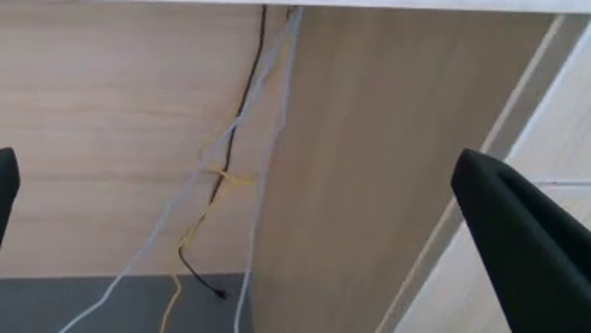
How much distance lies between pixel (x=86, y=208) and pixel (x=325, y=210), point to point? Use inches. ~19.7 inches
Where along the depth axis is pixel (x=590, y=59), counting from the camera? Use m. ~0.374 metres
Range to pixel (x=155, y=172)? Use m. ~0.967 metres
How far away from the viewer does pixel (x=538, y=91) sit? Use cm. ~39.1 centimetres
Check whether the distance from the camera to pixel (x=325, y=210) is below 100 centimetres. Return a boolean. true
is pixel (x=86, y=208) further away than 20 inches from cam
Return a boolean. true
